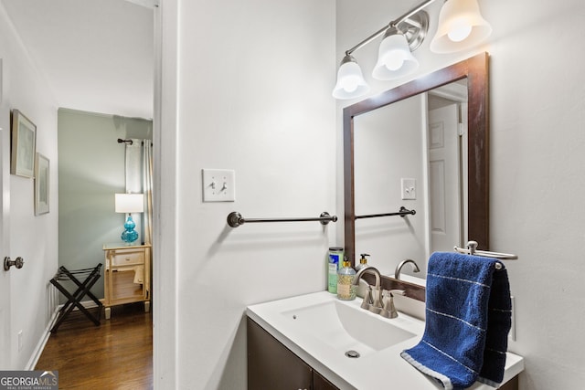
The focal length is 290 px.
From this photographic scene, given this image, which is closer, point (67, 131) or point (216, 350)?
point (216, 350)

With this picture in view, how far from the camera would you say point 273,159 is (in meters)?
1.29

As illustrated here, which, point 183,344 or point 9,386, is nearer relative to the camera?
point 183,344

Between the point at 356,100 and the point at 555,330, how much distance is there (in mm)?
1069

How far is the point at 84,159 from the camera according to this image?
11.7ft

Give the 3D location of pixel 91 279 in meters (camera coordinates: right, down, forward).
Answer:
(-2.31, 0.98, 3.35)

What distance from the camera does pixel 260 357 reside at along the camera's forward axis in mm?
1099

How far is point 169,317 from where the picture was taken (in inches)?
41.5

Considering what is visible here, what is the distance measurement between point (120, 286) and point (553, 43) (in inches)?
160

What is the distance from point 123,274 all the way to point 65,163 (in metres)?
1.49

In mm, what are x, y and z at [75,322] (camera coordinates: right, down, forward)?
(-2323, 1369, 3111)

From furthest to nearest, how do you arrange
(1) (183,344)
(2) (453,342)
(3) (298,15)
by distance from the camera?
1. (3) (298,15)
2. (1) (183,344)
3. (2) (453,342)

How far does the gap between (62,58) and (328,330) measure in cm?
282

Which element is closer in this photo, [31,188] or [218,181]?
[218,181]

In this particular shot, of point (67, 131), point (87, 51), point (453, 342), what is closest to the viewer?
point (453, 342)

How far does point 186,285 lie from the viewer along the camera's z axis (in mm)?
1090

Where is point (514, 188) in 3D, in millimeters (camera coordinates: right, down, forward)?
(625, -18, 820)

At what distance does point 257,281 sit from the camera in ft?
4.04

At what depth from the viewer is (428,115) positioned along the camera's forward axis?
1062mm

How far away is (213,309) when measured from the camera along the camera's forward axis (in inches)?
44.8

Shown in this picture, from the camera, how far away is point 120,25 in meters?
1.89

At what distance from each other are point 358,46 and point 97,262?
12.8ft

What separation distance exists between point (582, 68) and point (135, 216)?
167 inches
